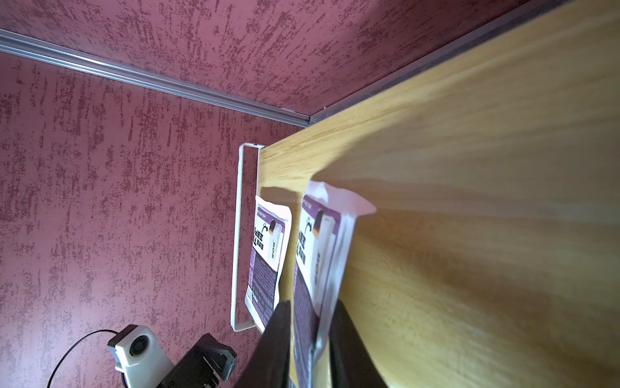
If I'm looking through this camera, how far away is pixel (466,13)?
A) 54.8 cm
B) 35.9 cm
B)
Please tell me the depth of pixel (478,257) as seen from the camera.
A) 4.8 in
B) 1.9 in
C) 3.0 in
C)
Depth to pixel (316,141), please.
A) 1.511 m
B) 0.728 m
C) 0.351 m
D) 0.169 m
D)
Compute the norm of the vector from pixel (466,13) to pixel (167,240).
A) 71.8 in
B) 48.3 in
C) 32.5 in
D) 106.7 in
C)
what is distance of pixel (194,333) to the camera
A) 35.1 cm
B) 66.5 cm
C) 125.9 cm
B)
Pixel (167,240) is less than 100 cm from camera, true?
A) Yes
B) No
A)
